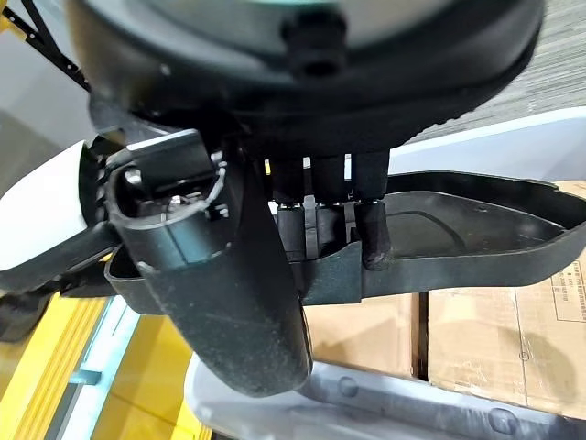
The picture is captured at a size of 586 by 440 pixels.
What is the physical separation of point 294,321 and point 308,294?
3.5 cm

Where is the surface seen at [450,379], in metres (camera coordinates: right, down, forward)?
(0.190, 0.182, 0.333)

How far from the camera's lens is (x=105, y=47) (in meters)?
0.045

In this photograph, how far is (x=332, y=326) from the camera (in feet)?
1.431

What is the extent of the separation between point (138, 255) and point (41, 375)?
23.94 inches

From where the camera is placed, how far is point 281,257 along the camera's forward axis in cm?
7.1

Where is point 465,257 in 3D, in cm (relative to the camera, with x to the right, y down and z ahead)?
(6.8, 1.1, 11.0)

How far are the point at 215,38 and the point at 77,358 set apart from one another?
25.35 inches

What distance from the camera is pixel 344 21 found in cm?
4.4

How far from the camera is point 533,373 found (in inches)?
11.65

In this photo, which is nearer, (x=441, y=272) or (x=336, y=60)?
(x=336, y=60)

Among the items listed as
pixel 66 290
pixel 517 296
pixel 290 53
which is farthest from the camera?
pixel 517 296

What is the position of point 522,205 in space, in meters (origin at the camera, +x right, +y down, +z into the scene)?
(0.147, -0.015, 0.178)

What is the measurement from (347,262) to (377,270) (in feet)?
0.049

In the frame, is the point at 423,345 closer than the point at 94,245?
No

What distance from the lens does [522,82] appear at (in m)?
0.890

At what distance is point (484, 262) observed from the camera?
0.111m

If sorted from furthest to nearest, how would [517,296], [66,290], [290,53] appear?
[517,296]
[66,290]
[290,53]

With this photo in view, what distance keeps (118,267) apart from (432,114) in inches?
5.69

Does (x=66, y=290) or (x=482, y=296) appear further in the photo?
(x=482, y=296)

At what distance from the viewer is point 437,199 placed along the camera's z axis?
0.676 ft

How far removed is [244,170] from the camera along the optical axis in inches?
2.37
